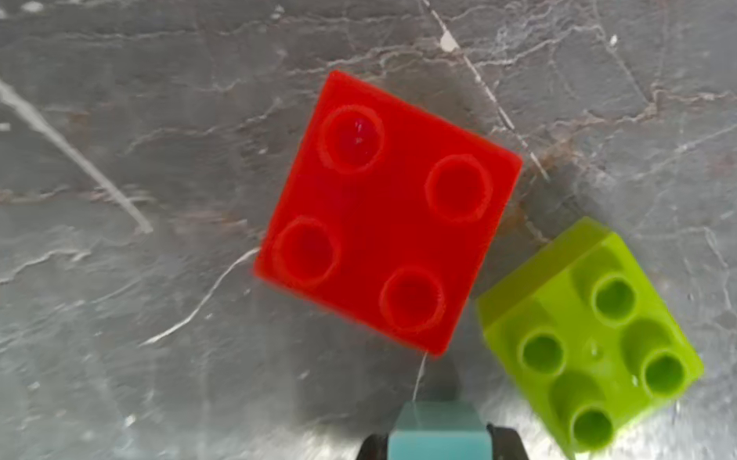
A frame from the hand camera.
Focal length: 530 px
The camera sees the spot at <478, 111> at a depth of 4.4in.
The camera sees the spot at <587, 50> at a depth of 4.2in.
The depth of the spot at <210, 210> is 4.8in.
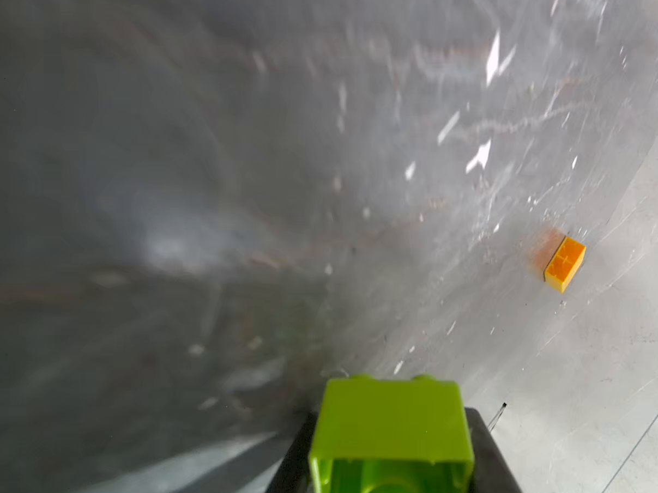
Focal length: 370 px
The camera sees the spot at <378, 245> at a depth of 3.1in.
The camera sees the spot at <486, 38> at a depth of 2.6in.
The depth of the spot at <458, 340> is 6.6in.
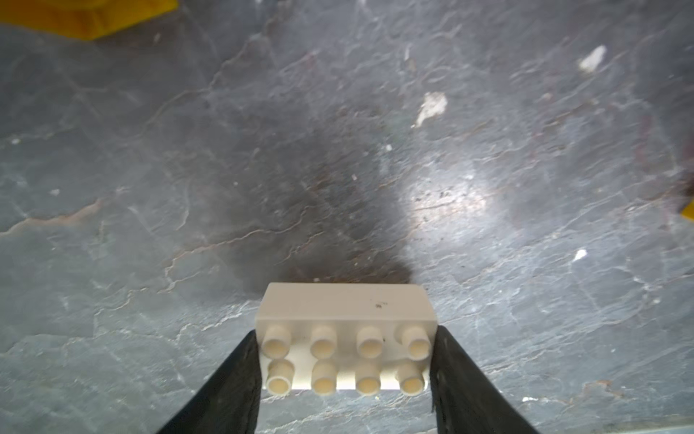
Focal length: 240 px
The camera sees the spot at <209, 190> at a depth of 3.6in.
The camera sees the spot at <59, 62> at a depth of 3.0in.
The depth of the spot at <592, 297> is 4.4in.
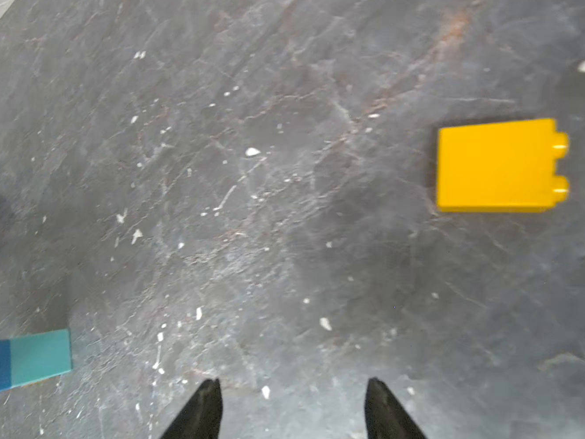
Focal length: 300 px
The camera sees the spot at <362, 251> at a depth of 5.9in.
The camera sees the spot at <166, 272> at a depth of 8.1in.
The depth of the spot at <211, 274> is 7.4in.
